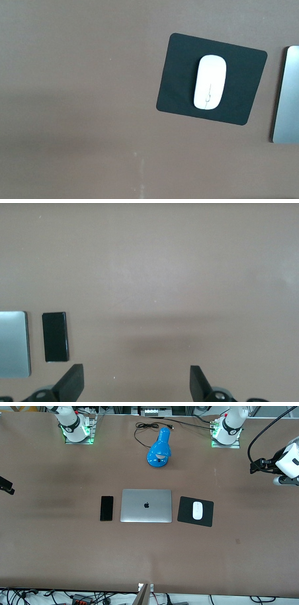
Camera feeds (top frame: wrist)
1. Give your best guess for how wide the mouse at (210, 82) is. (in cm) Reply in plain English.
The mouse at (210, 82): about 6.1 centimeters.
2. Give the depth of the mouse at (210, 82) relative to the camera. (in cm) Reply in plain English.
Somewhere near 52.3 centimeters.
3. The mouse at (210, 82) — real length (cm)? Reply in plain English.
It's 11.3 centimeters long.
